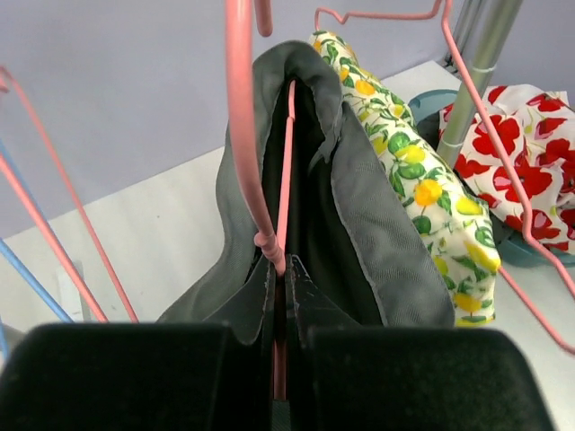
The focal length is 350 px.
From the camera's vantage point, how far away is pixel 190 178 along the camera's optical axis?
0.698 m

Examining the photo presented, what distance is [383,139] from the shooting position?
0.315m

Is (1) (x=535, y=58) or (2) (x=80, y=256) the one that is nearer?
(2) (x=80, y=256)

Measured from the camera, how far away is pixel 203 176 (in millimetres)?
699

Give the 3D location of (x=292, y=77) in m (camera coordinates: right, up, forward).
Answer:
(0.003, 0.108, 0.267)

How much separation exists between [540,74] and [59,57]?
0.874 metres

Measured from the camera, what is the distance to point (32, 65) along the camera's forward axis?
464 millimetres

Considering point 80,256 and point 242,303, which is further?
point 80,256

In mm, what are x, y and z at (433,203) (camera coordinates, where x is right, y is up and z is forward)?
(114, 12, 276)

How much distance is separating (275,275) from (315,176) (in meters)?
0.132

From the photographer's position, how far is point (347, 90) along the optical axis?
0.345m

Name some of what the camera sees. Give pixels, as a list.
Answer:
- pink hanger [241,135]

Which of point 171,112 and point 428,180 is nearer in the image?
point 428,180

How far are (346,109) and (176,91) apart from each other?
1.463 feet

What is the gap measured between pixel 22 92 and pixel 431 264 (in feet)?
1.842

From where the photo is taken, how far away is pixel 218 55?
58.3 centimetres

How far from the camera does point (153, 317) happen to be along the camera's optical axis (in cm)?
54.7

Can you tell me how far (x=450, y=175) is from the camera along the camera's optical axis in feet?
0.958
